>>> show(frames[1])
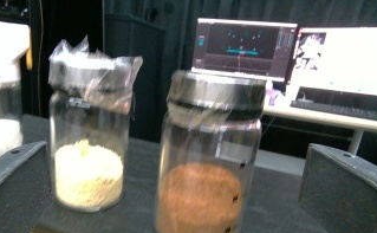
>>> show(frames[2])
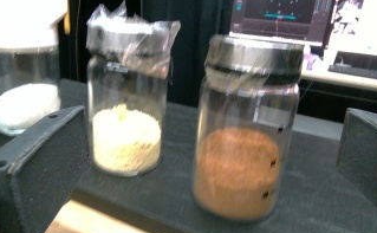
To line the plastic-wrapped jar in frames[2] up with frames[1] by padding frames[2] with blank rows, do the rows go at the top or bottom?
Top

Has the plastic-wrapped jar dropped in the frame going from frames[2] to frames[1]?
Yes

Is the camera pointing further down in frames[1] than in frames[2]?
No

